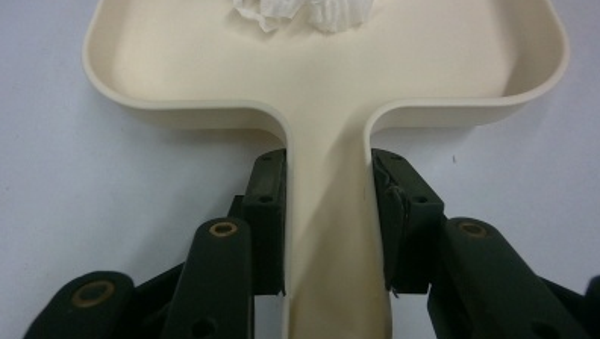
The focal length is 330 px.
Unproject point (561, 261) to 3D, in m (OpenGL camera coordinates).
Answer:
(0.102, -0.036, -0.129)

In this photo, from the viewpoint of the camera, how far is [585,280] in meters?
0.127

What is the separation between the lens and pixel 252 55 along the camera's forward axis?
0.141m

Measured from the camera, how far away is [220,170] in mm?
139

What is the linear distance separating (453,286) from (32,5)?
0.215 meters

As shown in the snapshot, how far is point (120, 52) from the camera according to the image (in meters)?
0.137

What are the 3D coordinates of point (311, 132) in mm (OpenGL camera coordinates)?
(4, 14, -126)

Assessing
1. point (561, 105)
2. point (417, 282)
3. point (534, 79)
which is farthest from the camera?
point (561, 105)

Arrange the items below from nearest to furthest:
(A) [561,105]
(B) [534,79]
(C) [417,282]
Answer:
1. (C) [417,282]
2. (B) [534,79]
3. (A) [561,105]

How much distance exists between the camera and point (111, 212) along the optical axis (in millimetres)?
135

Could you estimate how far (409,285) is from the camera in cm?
7.9

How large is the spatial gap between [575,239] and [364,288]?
0.311 ft

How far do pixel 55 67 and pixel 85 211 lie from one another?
7.2 cm

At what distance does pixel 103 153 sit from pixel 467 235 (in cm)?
14.2

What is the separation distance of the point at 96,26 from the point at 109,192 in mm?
65

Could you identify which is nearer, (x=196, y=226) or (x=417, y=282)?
(x=417, y=282)

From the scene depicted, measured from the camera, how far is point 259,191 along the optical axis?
0.081 metres

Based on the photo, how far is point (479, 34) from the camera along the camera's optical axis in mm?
142

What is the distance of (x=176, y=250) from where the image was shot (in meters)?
0.132

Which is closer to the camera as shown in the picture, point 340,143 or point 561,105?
point 340,143

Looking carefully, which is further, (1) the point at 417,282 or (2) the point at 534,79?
(2) the point at 534,79

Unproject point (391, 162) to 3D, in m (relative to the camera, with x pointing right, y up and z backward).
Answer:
(0.026, 0.002, -0.093)

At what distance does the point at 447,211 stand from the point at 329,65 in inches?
3.04
